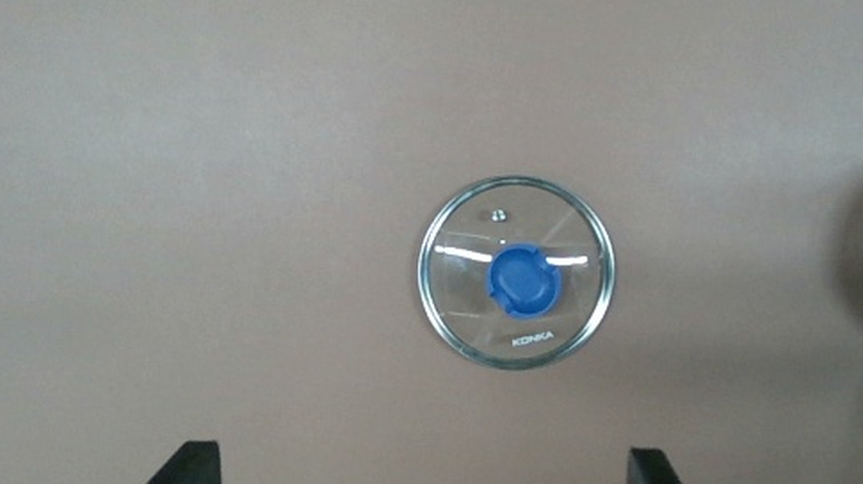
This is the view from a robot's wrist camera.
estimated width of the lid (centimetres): 17
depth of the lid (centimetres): 62
